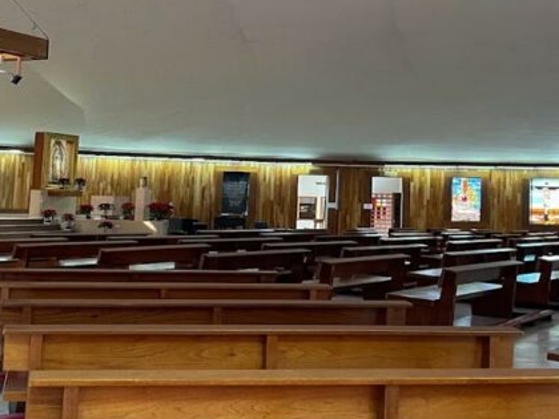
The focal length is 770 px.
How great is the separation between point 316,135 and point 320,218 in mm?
4220

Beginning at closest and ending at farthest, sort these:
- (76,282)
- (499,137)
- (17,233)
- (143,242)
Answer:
1. (76,282)
2. (143,242)
3. (17,233)
4. (499,137)

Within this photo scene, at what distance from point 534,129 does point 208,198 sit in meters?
9.04

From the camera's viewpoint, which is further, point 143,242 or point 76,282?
point 143,242

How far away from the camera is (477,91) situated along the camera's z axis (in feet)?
36.5

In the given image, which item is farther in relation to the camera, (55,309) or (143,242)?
(143,242)

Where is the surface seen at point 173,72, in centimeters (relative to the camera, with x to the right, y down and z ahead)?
(-158, -205, 1133)

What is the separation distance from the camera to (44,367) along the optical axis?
2.46 metres

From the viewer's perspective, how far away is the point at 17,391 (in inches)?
98.2

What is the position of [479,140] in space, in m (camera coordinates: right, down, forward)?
(3.93, -1.38, 15.18)

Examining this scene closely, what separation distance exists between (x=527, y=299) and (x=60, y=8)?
6.46 metres

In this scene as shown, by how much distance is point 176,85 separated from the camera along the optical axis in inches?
467

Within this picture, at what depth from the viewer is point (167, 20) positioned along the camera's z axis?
9.76m

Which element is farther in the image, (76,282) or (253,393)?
(76,282)

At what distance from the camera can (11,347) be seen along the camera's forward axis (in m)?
2.44

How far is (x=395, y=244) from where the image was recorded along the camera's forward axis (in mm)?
9647

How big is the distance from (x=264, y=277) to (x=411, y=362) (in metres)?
2.48

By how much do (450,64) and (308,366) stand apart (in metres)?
8.16

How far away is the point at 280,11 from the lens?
30.6ft

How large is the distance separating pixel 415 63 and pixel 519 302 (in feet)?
13.0

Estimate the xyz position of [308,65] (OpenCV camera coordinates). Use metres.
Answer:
(0.40, -2.02, 10.70)

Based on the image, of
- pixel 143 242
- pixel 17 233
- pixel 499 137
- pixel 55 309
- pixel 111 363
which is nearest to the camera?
pixel 111 363

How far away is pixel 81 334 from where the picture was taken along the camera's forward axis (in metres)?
2.42
